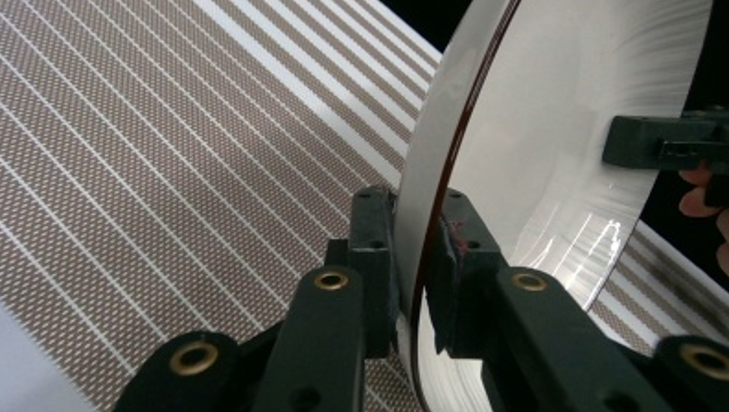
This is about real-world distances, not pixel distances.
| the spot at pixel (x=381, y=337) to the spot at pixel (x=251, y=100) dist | 162mm |
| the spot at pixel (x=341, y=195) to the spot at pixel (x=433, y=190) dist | 125mm |
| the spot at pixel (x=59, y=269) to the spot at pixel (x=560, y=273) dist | 215mm |
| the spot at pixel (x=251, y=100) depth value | 206mm |
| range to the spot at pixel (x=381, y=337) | 80mm |
